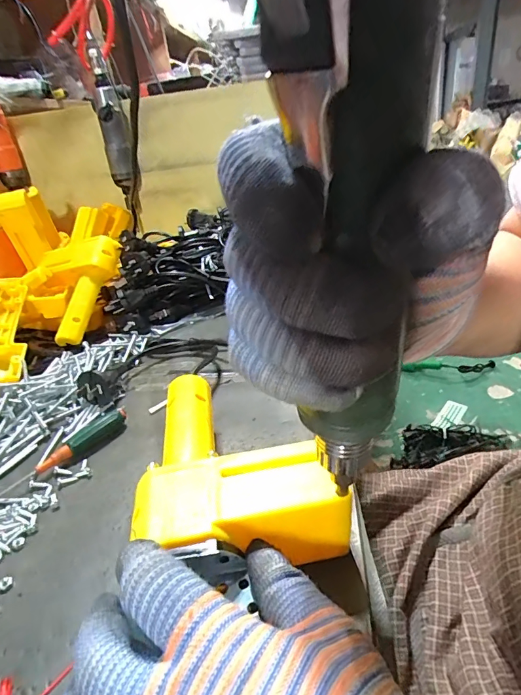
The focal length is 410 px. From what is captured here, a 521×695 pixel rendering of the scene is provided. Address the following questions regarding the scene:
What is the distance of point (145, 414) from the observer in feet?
1.189

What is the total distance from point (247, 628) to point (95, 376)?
0.277 m

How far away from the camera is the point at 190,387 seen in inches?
12.02

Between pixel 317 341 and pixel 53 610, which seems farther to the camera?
pixel 53 610

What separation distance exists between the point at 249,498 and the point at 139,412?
191 millimetres

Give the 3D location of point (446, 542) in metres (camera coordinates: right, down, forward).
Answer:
(0.156, 0.164, 0.348)

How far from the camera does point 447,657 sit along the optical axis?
11.98 inches

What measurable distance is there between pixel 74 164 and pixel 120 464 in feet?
1.904

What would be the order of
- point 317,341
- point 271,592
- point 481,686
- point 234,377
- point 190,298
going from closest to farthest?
1. point 317,341
2. point 271,592
3. point 481,686
4. point 234,377
5. point 190,298

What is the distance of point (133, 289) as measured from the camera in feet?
1.674

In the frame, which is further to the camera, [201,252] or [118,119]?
[118,119]

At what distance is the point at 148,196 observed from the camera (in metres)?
0.713

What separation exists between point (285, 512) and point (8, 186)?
0.744 meters

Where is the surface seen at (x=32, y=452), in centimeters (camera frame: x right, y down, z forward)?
(-18.4, 8.5, 33.5)

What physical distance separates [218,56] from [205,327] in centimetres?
41.4

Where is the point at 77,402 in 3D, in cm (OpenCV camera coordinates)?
(-16.4, 4.9, 37.2)

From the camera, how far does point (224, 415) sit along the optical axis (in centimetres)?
34.9

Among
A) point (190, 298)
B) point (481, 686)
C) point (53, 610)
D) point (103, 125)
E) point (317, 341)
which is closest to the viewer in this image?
point (317, 341)

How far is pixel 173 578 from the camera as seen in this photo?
142mm

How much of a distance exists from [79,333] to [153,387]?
137 mm

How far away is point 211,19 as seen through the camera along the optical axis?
7.215 feet

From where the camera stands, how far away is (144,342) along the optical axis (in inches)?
19.04

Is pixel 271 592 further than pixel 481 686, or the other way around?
pixel 481 686
